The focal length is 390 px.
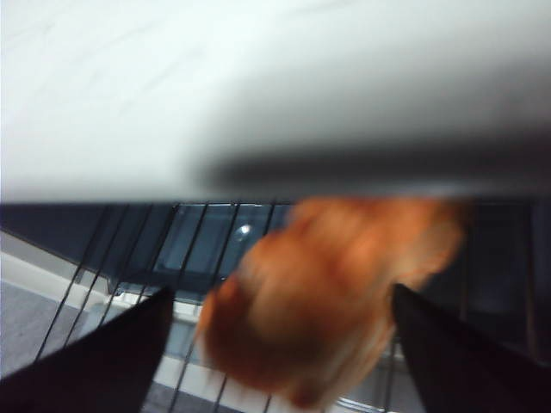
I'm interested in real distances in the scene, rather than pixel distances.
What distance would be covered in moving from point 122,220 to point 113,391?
0.738 feet

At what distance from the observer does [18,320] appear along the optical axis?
15.46 inches

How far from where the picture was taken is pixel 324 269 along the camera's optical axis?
0.114 metres

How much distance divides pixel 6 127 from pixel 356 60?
6.3cm

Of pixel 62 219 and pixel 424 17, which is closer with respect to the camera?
pixel 424 17

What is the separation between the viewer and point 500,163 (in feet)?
0.141

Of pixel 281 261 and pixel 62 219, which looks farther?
pixel 62 219

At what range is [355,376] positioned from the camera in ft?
0.416

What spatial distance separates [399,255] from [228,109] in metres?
0.090

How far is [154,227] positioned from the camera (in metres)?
0.311

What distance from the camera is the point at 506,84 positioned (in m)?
0.039

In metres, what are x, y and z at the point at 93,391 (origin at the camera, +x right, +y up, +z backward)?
(-0.039, -0.038, -0.080)

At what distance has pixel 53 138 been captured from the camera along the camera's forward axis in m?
0.062

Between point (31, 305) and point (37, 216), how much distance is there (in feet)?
0.672

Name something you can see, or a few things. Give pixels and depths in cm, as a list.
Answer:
- bread [328,292]: 11.4 cm

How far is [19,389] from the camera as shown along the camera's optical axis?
0.070 meters

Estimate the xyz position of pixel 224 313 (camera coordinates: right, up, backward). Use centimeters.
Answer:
(-1.8, -3.3, -11.9)

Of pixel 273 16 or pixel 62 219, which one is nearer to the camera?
pixel 273 16
